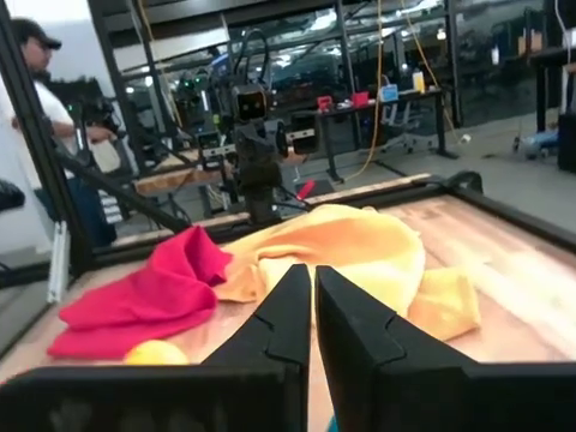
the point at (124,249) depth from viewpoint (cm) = 79.5
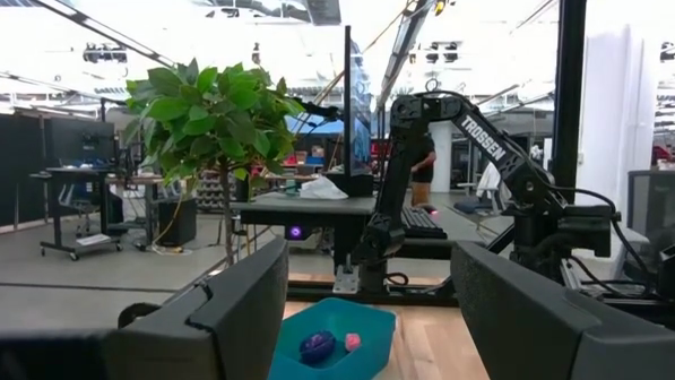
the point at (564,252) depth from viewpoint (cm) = 56.1
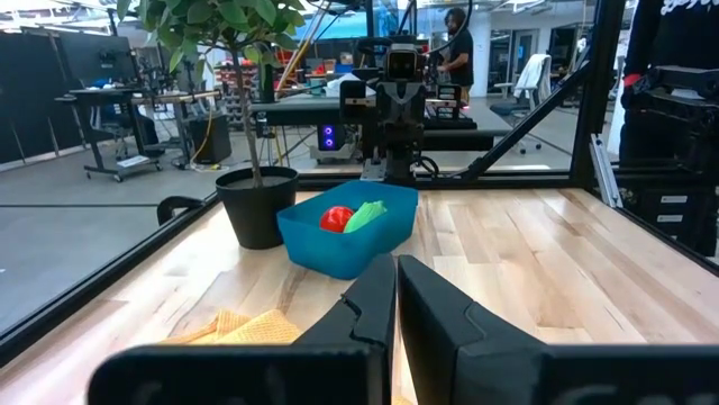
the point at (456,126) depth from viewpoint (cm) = 111.9
